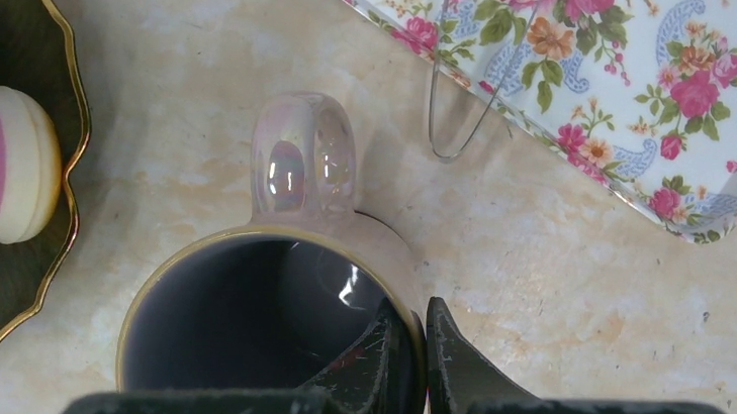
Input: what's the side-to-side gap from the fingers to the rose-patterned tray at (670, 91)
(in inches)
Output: right by 5 inches
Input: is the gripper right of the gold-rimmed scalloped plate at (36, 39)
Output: yep
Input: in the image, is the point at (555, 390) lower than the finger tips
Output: yep
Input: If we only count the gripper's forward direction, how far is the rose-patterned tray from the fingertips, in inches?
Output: ~5 inches
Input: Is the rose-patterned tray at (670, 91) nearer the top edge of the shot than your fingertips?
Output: yep
